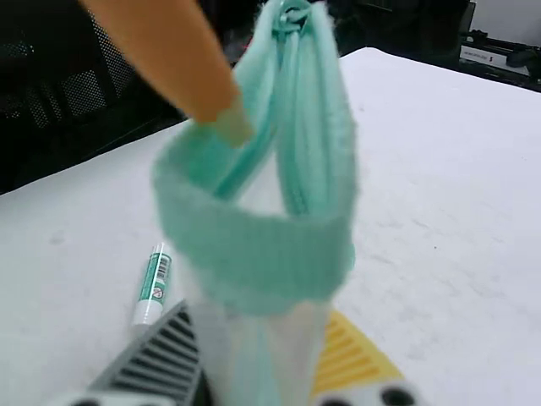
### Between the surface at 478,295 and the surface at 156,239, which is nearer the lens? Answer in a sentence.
Between the surface at 156,239 and the surface at 478,295, the one more in the foreground is the surface at 478,295.

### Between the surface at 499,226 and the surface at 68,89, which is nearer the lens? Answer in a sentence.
Between the surface at 68,89 and the surface at 499,226, the one more in the foreground is the surface at 499,226.

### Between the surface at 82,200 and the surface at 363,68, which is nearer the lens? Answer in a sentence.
Between the surface at 363,68 and the surface at 82,200, the one more in the foreground is the surface at 82,200.

